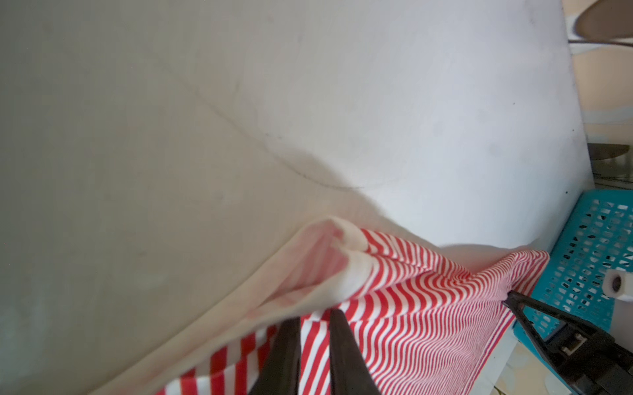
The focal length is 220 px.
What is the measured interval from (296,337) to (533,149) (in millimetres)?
237

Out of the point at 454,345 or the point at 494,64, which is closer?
the point at 494,64

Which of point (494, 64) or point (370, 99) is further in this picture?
point (494, 64)

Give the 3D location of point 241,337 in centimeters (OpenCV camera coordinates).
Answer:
(-2.5, 4.6, 7.6)

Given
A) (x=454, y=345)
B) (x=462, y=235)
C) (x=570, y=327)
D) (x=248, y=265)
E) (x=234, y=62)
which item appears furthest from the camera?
(x=570, y=327)

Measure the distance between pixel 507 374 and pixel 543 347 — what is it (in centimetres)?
44.6

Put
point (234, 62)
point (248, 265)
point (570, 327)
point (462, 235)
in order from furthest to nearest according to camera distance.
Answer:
point (570, 327) > point (462, 235) > point (248, 265) > point (234, 62)

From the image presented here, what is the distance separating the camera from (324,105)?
2.92 inches

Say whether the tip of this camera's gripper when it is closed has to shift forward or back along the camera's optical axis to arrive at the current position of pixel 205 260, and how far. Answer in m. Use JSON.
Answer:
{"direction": "back", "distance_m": 0.026}

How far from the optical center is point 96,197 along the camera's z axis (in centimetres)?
5.2

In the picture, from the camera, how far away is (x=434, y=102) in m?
0.101

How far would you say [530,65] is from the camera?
14.0 centimetres

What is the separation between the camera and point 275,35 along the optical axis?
6.0 centimetres

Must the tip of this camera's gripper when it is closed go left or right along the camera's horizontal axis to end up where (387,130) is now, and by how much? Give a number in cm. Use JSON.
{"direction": "right", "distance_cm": 3.0}

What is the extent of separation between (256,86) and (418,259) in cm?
12.1

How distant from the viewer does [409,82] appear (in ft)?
0.295

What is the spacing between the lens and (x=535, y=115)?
0.168 m

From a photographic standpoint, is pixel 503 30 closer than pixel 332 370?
No

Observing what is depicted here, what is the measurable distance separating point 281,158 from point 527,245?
1.247 feet

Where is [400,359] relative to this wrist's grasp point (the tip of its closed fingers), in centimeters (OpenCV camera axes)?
(6.6, 6.8, 7.6)

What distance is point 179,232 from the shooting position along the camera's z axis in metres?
0.063

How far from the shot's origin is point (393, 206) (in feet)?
0.359

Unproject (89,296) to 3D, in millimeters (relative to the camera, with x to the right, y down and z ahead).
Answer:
(-59, 24, 57)

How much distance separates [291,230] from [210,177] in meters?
0.034

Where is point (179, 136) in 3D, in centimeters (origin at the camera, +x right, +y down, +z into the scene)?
(-3.5, -1.4, 5.7)

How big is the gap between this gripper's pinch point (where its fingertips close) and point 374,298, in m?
0.036

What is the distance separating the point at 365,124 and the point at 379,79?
1.6 cm
